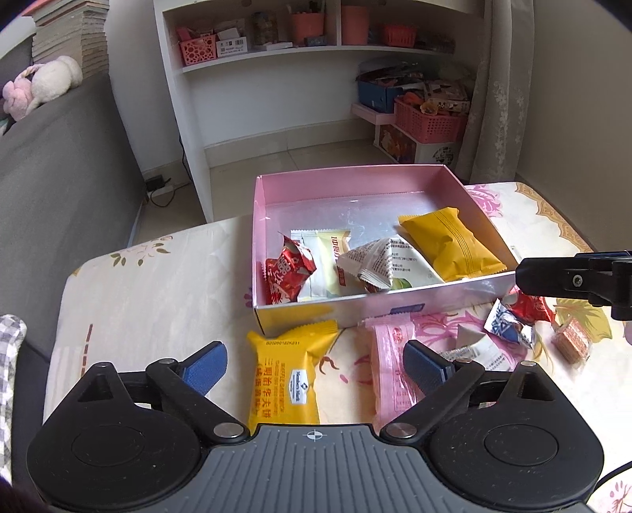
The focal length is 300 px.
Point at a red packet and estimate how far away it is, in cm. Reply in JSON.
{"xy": [286, 276], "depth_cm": 24.2}
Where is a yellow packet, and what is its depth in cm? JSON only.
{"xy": [450, 245], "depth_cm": 25.0}
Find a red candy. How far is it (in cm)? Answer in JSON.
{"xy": [533, 310], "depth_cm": 22.2}
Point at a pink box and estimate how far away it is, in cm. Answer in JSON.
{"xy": [259, 253], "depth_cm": 26.9}
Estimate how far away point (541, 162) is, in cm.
71.0
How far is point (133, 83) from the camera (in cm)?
66.6
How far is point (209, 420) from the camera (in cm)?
6.0
